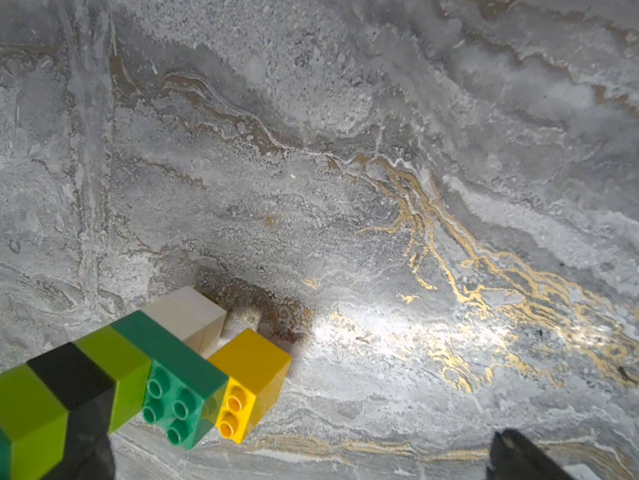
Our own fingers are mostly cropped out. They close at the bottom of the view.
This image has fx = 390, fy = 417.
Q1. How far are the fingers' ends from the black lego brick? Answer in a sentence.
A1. The Euclidean distance from the gripper fingertips to the black lego brick is 0.119 metres.

